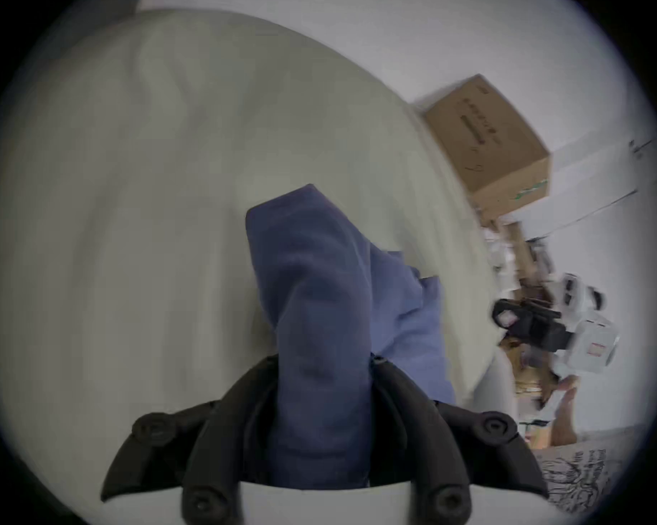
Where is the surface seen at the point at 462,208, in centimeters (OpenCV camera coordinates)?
(39.0, -15.9, 50.1)

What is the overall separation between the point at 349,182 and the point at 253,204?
0.116m

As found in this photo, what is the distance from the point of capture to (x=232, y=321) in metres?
0.111

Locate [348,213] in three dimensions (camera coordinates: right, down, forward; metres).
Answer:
(0.019, -0.049, 0.196)

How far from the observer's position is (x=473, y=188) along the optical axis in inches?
29.39

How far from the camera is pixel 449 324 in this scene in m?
0.258

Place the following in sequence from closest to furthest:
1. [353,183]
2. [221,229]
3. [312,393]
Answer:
1. [312,393]
2. [221,229]
3. [353,183]

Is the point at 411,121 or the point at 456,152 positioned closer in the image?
the point at 411,121

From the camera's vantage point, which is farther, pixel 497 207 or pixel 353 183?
pixel 497 207

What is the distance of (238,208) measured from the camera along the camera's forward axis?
0.437 ft

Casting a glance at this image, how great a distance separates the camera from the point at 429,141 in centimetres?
58.3

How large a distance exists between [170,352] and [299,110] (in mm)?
278

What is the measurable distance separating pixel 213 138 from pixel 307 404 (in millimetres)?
197

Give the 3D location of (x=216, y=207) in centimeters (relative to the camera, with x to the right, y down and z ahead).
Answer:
(-7.7, -3.8, 12.4)

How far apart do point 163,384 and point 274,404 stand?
0.235 feet

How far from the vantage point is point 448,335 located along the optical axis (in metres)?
0.251

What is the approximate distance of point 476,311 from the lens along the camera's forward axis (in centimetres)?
34.6

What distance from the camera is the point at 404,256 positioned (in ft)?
0.748

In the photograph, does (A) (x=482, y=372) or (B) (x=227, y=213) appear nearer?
(B) (x=227, y=213)

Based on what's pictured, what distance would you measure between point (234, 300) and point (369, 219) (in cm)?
15.7

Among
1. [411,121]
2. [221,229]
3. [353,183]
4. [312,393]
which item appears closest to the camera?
[312,393]

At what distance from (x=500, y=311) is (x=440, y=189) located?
327 millimetres

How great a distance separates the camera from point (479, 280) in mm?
407
